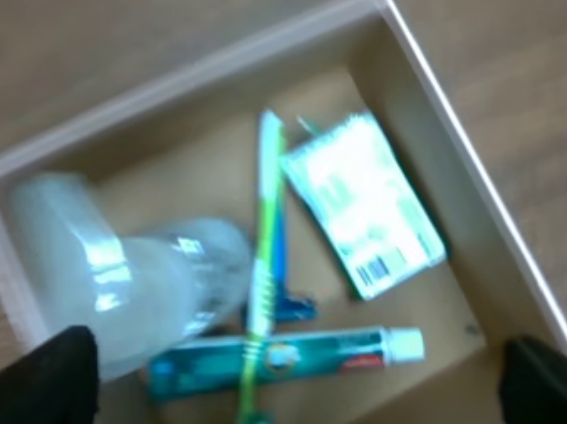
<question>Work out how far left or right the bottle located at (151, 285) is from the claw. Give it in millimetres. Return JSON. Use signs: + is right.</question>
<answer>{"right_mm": -46}</answer>
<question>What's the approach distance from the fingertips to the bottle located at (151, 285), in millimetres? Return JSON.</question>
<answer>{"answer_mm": 61}</answer>
